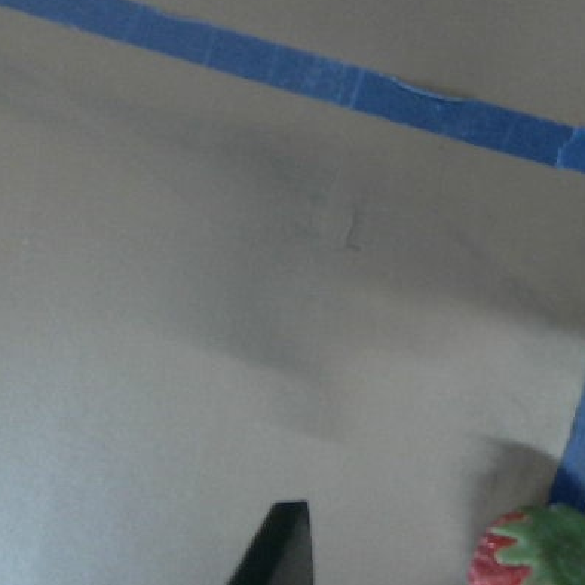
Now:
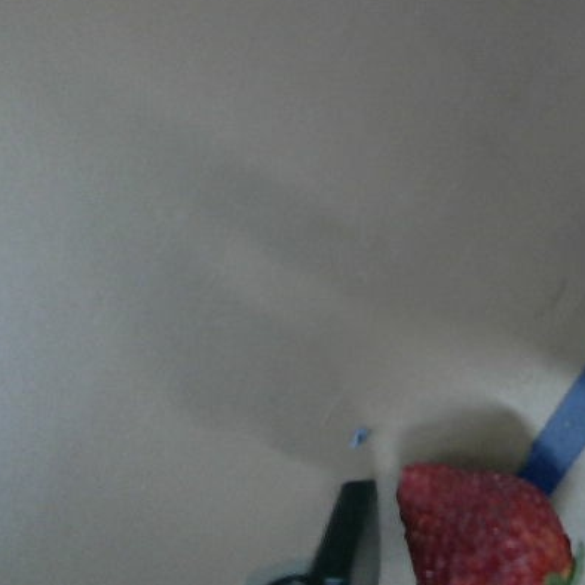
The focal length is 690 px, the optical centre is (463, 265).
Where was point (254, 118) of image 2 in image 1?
[225, 407]
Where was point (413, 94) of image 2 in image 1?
[337, 360]
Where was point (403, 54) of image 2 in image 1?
[320, 332]
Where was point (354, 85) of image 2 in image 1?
[291, 365]
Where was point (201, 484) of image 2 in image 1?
out of view
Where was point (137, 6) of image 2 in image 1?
[120, 349]
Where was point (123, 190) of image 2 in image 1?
[146, 484]
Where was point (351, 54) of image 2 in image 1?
[282, 342]
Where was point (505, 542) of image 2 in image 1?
out of view
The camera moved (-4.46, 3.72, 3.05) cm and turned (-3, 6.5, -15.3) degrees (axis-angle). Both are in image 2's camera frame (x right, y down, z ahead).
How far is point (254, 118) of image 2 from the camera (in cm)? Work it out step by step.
Match in image 1: (225, 407)
Lens distortion: small
Corrected for the turn = (225, 407) rotated by (3, -6.5, 15.3) degrees = (110, 295)
Disparity in y = 295 - 118 = 177 px
Pixels from centre = 295 - 265 = 30 px
Depth = (focal length * move down - pixels from centre * move ahead) / disparity = (690 * 3.72 - 30 * 3.05) / 177 = (2566.8 - 91.5) / 177 = 2475.3 / 177 = 14.0 cm
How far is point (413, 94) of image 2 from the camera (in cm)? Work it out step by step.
Match in image 1: (337, 360)
Lens distortion: small
Corrected for the turn = (337, 360) rotated by (3, -6.5, 15.3) degrees = (239, 278)
Disparity in y = 278 - 94 = 184 px
Pixels from centre = 278 - 265 = 13 px
Depth = (focal length * move down - pixels from centre * move ahead) / disparity = (690 * 3.72 - 13 * 3.05) / 184 = (2566.8 - 39.65) / 184 = 2527.15 / 184 = 13.7 cm
